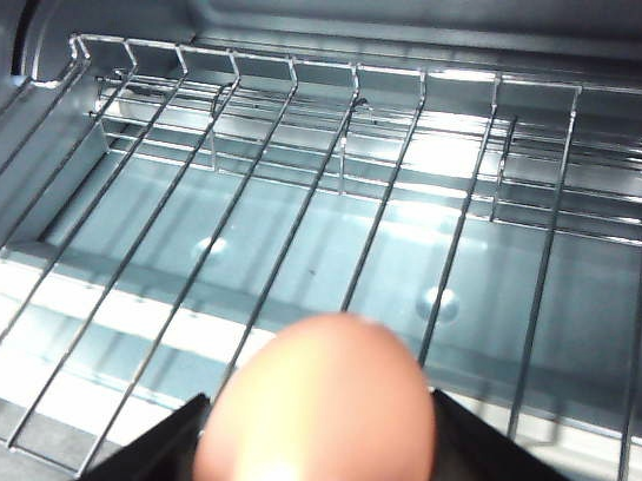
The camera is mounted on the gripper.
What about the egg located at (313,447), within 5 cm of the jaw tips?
yes
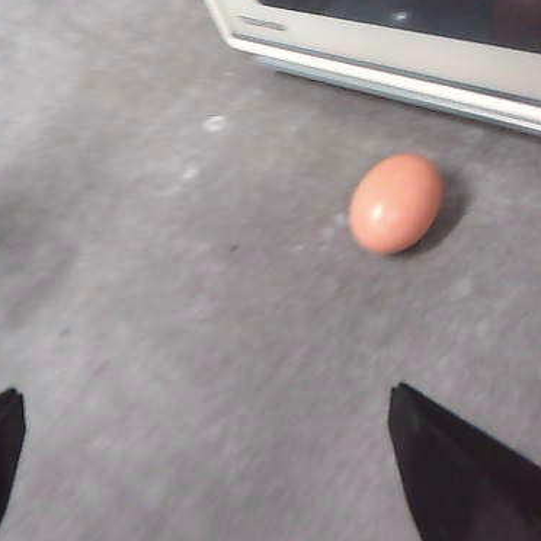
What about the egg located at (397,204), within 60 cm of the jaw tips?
yes
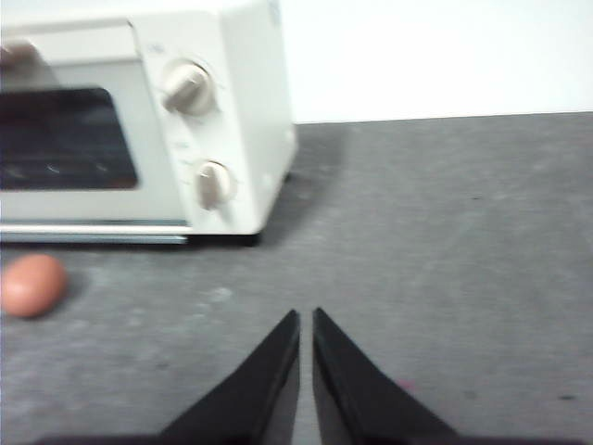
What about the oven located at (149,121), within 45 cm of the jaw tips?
yes
